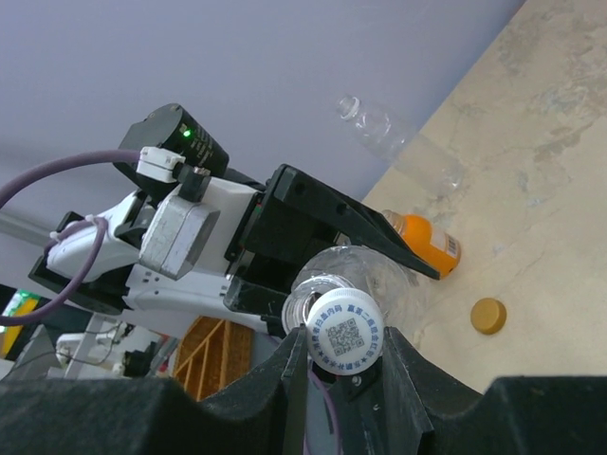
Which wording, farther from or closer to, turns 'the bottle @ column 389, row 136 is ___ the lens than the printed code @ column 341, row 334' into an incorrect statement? Closer to.
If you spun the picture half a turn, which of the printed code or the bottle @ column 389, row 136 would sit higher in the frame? The printed code.
